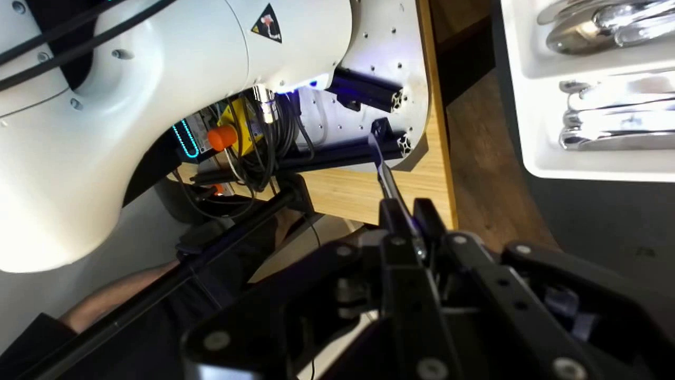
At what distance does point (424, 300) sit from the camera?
0.091 meters

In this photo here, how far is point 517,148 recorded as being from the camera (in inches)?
16.46

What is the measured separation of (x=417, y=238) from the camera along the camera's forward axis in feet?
0.447

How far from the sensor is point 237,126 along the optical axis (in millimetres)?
628

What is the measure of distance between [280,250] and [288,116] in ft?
2.931

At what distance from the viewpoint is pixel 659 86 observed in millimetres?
314

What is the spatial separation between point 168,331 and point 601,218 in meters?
1.048

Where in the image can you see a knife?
[389,182]

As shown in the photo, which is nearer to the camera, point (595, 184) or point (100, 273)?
point (595, 184)

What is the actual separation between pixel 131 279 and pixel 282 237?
0.519 m

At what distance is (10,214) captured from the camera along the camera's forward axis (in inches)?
10.32

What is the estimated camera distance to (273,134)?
1.852 feet

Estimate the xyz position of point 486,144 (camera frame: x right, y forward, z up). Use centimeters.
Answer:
(49.9, 132.0, 15.7)

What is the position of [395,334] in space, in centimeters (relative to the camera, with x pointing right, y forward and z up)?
(1.1, 7.8, -2.9)

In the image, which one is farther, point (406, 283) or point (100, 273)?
point (100, 273)

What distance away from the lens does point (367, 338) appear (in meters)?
0.088

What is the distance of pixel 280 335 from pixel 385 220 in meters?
0.068

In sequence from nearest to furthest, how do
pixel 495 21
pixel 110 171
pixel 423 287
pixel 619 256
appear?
pixel 423 287, pixel 110 171, pixel 495 21, pixel 619 256
